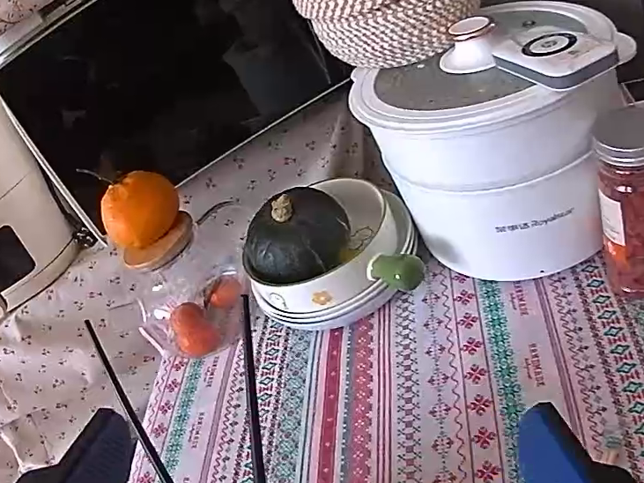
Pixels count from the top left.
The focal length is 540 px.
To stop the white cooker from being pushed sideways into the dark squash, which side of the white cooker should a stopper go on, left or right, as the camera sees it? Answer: left
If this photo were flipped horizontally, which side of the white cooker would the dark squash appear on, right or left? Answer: right
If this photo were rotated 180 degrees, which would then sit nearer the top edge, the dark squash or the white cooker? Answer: the dark squash
